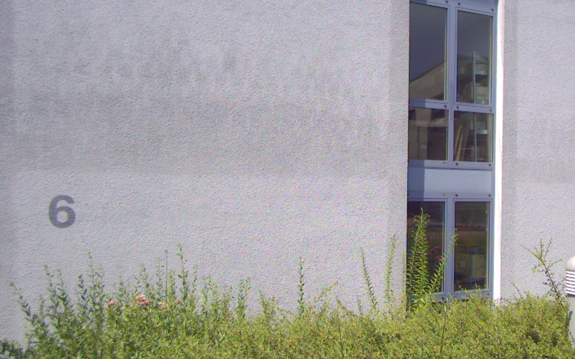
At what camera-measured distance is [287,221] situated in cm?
642

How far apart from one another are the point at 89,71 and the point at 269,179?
8.64 feet

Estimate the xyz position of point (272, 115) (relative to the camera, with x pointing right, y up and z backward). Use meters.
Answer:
(-0.21, 0.89, -6.37)

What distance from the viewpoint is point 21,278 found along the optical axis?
218 inches

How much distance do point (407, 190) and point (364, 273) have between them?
5.09 feet

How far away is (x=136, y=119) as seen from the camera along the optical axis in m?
5.91

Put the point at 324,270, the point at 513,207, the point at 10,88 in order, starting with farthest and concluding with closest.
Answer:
the point at 513,207 > the point at 324,270 > the point at 10,88

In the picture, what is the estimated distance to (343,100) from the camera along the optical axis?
262 inches

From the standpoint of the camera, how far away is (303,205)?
6492 millimetres

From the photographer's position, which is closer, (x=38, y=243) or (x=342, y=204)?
(x=38, y=243)

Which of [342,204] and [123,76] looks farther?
[342,204]

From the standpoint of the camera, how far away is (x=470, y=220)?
26.9 feet

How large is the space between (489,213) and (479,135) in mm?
1464

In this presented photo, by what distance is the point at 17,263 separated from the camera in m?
5.54

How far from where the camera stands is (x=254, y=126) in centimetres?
631

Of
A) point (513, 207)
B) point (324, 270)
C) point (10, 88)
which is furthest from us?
point (513, 207)

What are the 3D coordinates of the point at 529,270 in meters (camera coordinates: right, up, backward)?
(4.47, -1.61, -7.55)

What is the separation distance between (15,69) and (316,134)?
3846 millimetres

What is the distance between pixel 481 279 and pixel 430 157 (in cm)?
249

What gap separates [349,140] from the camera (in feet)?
21.9

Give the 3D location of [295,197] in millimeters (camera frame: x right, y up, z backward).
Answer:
(133, -252, -6451)

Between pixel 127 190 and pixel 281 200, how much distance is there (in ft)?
6.83

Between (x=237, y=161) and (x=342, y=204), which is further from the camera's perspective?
(x=342, y=204)
